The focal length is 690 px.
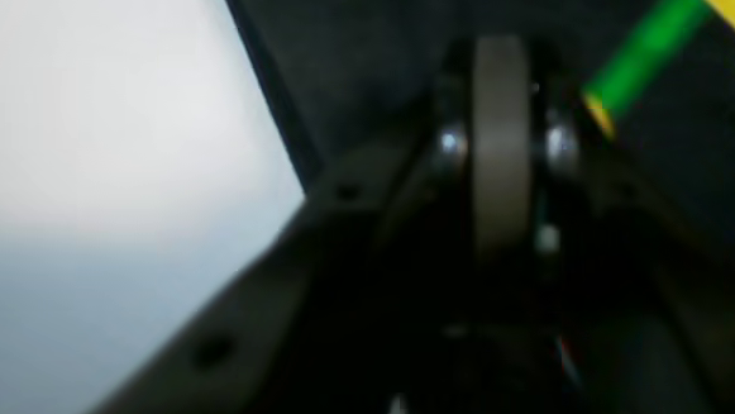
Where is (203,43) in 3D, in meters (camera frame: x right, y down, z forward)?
(-0.034, -0.035, 0.153)

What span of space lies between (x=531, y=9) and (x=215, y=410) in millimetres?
116

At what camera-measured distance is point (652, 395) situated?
2.78 inches

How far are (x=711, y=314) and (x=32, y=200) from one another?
0.498ft

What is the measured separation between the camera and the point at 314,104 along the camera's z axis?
14.6cm

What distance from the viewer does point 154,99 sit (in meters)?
0.157

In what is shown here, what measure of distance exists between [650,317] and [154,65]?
122 mm

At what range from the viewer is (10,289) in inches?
6.97

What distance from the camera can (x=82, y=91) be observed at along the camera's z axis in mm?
163

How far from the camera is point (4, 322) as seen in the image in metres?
0.179

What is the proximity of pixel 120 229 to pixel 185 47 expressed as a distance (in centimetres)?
4.3

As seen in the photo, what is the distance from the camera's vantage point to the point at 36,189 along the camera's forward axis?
0.558ft

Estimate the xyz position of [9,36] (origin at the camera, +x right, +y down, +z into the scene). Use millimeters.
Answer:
(-78, -39, 167)

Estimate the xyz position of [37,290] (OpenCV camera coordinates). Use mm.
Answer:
(-73, 18, 175)

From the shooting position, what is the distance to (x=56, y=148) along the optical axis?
167 mm

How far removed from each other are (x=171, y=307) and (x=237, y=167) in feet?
0.116

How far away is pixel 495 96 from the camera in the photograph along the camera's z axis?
0.321 ft

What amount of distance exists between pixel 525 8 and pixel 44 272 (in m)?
0.124
